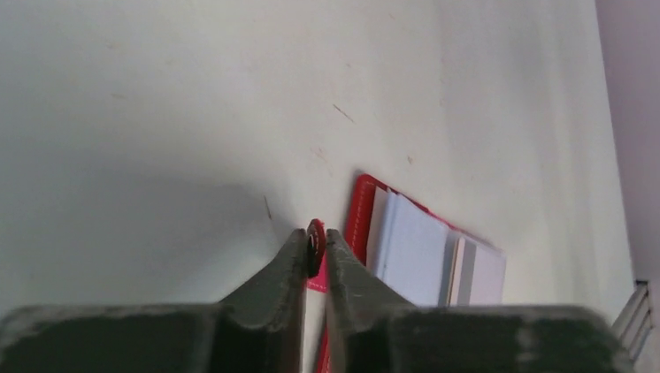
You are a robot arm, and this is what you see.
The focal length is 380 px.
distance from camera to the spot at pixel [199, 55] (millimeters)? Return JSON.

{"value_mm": 146}

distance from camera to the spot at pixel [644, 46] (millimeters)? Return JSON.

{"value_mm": 592}

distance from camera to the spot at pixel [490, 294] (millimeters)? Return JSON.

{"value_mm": 265}

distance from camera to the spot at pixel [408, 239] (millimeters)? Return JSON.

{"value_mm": 203}

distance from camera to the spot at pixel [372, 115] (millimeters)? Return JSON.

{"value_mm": 211}

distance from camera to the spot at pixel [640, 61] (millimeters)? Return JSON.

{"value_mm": 599}

